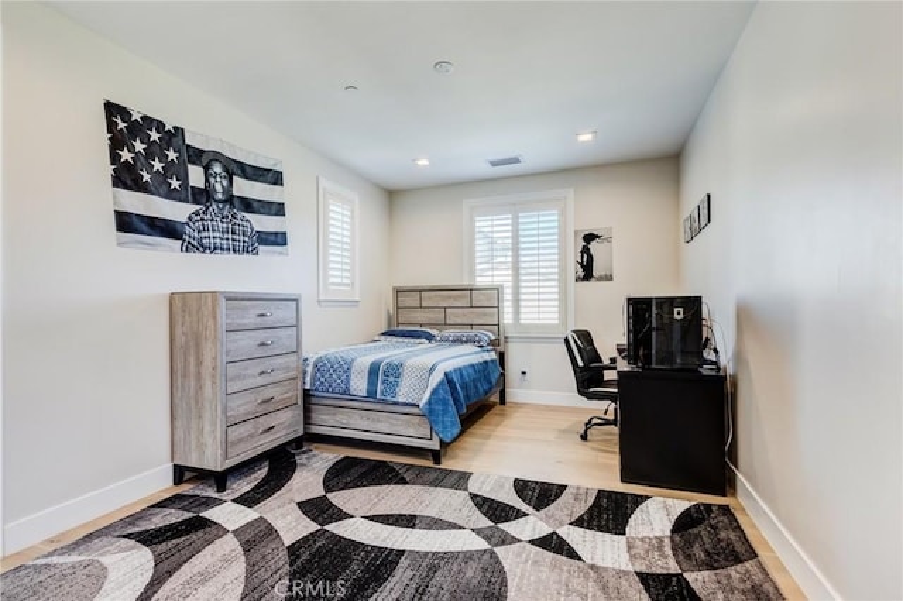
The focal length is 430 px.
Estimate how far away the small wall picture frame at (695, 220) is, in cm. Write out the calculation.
Endpoints: (694, 207), (695, 236)
Real size ≈ 24.6 cm
Size in the image = √((695 - 694)² + (236 - 207)²) = 29 px
Depth = focal length · real size / size in the image = 430 · 24.6 / 29 = 364.8 cm
